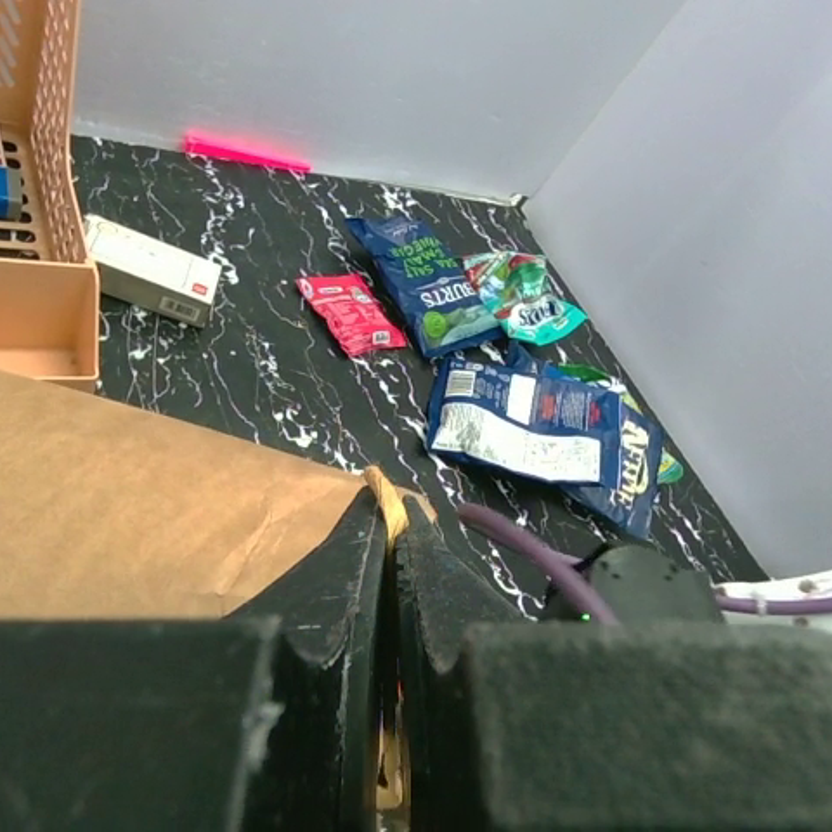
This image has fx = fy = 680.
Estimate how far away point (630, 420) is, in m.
0.756
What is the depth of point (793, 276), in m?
0.794
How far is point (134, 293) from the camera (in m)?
0.567
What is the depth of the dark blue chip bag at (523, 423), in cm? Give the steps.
True span: about 18.8 cm
Endpoints: (429, 404), (617, 442)
Span in pixels = sqrt((617 - 429)^2 + (442 - 404)^2) = 192 px
Distance from the camera = focal length * true span / span in pixels = 680 * 18.8 / 192 = 66.6 cm
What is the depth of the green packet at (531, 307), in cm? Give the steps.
True span: about 13.6 cm
Endpoints: (493, 252), (555, 340)
Span in pixels = sqrt((555 - 493)^2 + (340 - 252)^2) = 108 px
Distance from the camera = focal length * true span / span in pixels = 680 * 13.6 / 108 = 85.6 cm
